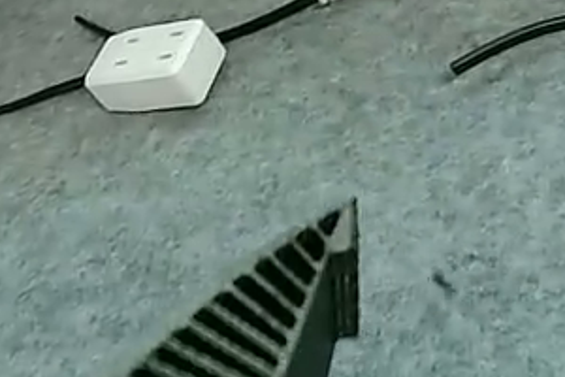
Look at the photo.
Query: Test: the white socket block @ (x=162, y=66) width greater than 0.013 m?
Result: Yep
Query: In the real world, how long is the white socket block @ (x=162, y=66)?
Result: I make the white socket block @ (x=162, y=66) about 0.047 m.
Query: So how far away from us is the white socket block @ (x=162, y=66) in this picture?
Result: Around 0.291 m.
